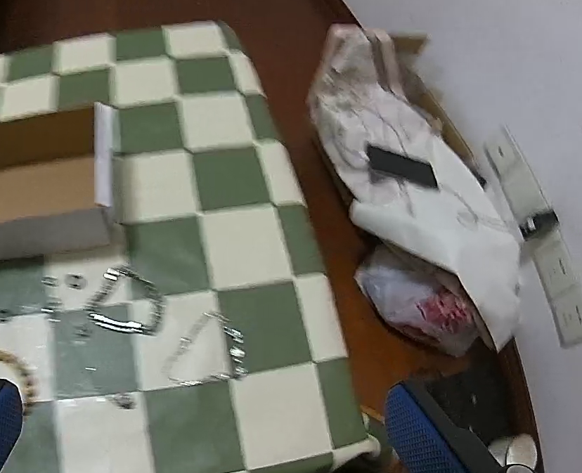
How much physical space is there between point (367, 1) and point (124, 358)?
1.248m

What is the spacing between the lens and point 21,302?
338mm

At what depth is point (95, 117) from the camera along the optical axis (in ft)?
1.258

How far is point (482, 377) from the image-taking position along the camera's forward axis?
0.868m

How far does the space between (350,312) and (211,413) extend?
588 mm

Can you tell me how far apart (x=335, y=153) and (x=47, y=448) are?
0.732 m

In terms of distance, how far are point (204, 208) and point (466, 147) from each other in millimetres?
707

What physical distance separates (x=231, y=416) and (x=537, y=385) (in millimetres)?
758

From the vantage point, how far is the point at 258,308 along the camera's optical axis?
0.388 metres

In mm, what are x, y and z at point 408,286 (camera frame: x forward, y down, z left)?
(801, 91, -226)

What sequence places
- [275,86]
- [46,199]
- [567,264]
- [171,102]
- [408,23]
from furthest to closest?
[275,86] > [408,23] > [567,264] > [171,102] > [46,199]

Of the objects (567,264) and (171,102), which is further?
(567,264)

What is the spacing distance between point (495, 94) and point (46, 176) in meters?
0.843

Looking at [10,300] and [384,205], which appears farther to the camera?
[384,205]

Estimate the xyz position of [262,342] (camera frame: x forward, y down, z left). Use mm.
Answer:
(374, 93, 24)

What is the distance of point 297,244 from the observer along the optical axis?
0.427m

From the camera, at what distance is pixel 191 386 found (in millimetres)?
342

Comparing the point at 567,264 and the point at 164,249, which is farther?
the point at 567,264

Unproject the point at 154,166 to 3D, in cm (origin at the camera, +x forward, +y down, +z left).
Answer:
(43.4, -7.4, 14.0)

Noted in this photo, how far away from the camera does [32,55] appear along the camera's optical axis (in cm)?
48.3

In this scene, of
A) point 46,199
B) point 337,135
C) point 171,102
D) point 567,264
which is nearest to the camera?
point 46,199

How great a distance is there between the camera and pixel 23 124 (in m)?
0.357

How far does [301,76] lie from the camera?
121.4 centimetres
